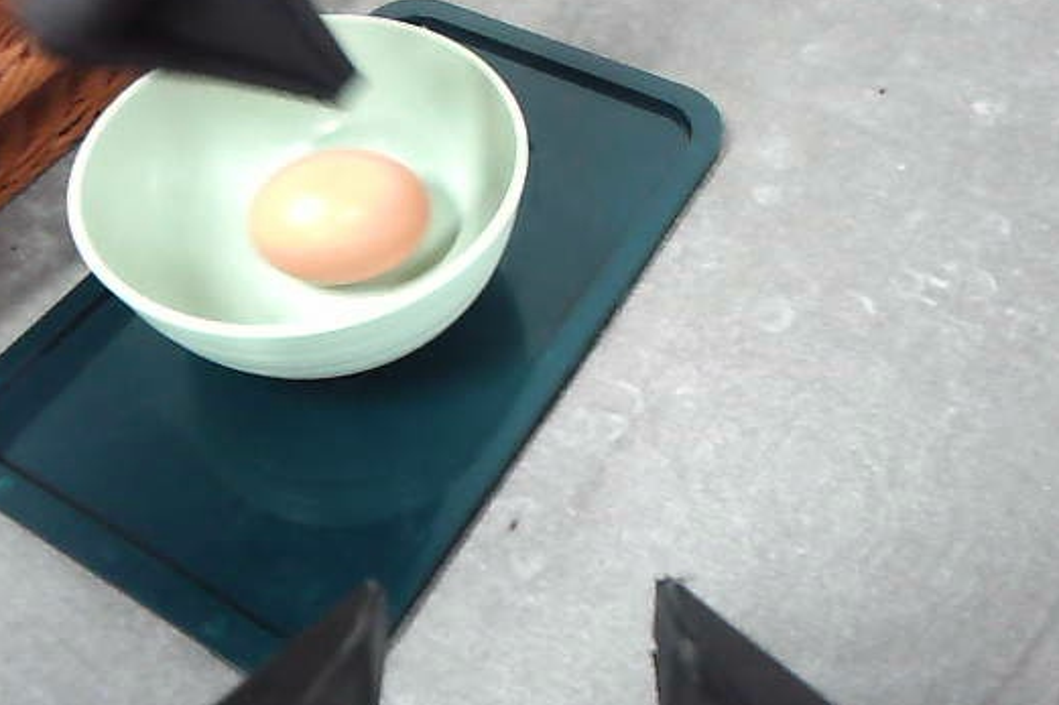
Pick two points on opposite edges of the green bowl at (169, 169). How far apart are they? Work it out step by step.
True span ≈ 12.4 cm
Edge pixels: (95, 274), (525, 136)
Span in the image = √((525 - 95)² + (274 - 136)²) = 452 px
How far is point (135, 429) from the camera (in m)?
0.29
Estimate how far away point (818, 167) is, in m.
0.35
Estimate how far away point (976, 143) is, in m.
0.35
